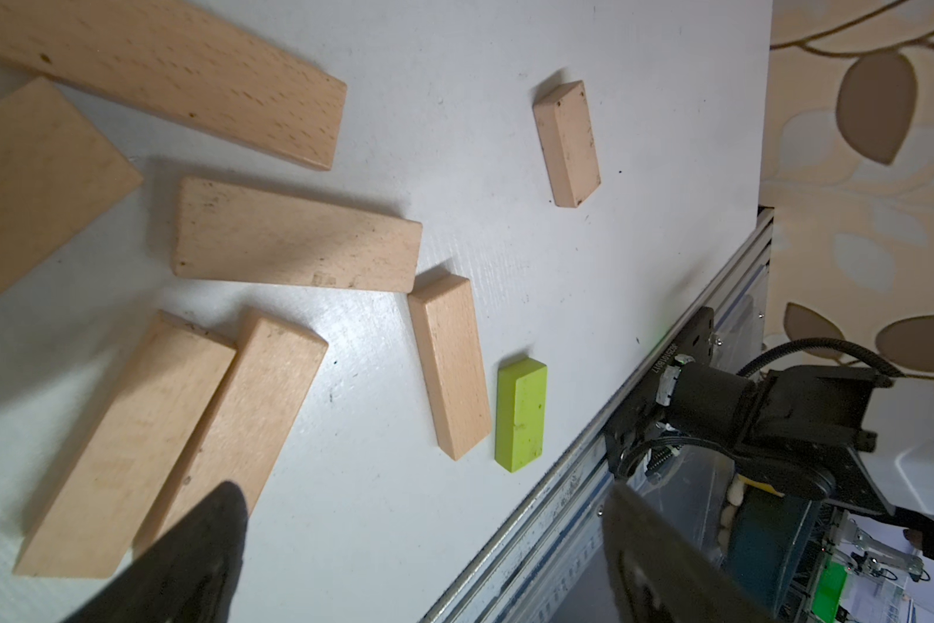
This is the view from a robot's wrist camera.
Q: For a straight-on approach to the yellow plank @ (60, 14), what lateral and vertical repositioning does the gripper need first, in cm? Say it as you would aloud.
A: left: nine centimetres and up: ten centimetres
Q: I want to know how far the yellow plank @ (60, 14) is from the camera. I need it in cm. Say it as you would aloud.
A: nine centimetres
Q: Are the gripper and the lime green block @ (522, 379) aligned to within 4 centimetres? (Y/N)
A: N
